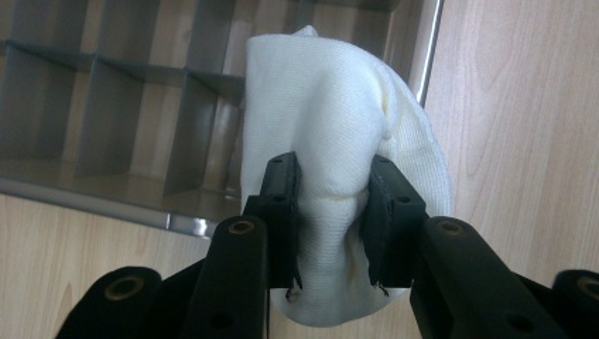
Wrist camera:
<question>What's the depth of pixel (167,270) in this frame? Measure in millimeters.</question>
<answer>approximately 230mm</answer>
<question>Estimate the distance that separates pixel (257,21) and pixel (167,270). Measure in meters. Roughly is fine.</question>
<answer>approximately 0.20m</answer>
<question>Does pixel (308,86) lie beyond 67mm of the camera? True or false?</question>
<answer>true</answer>
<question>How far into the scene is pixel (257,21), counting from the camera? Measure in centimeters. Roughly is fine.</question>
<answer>approximately 22cm</answer>
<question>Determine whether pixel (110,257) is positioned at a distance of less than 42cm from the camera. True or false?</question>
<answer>true</answer>
